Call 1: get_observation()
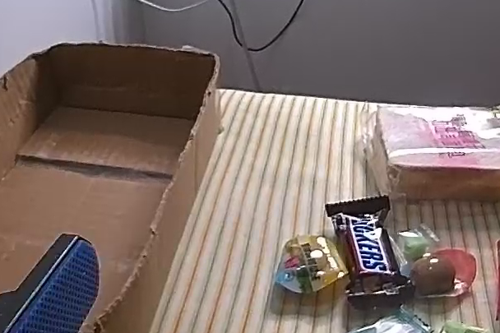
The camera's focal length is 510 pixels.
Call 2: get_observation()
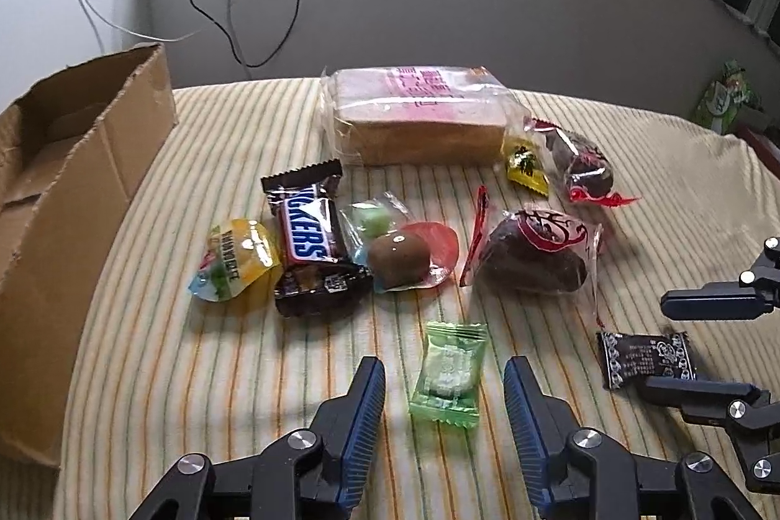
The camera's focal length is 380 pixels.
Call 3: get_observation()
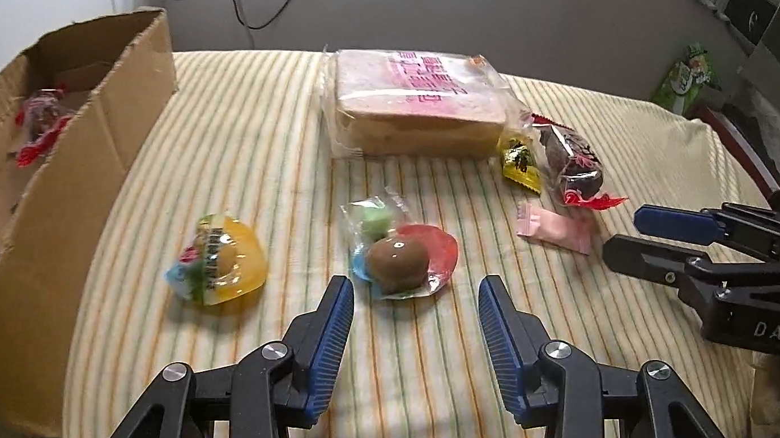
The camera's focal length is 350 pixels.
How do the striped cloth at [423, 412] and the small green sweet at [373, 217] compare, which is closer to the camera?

The striped cloth.

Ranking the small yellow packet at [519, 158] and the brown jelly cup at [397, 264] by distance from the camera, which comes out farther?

The small yellow packet.

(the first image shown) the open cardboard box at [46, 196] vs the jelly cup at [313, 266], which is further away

The open cardboard box.

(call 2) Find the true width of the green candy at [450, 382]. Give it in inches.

1 in.

